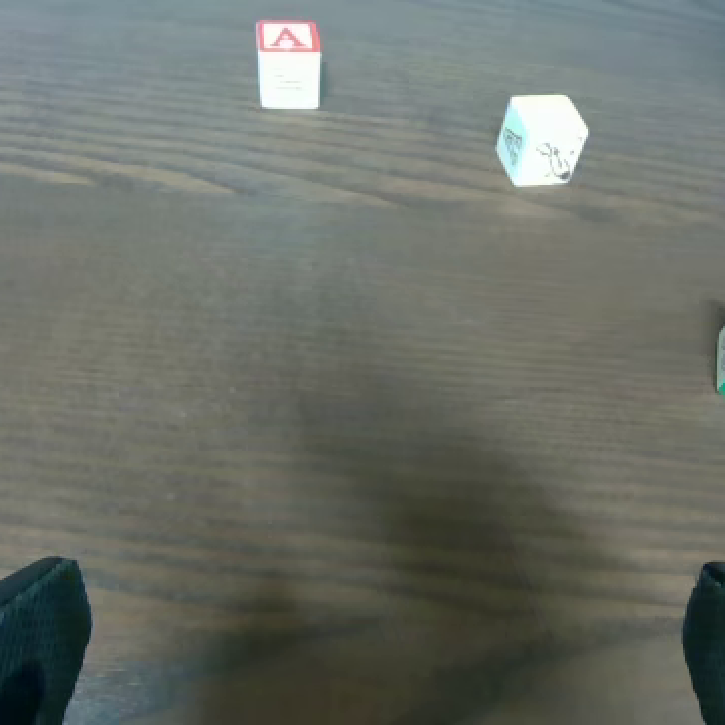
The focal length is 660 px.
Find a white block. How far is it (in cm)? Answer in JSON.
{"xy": [544, 129], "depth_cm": 29.6}
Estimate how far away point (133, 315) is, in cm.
24.8
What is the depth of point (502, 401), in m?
0.243
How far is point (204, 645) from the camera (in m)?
0.184
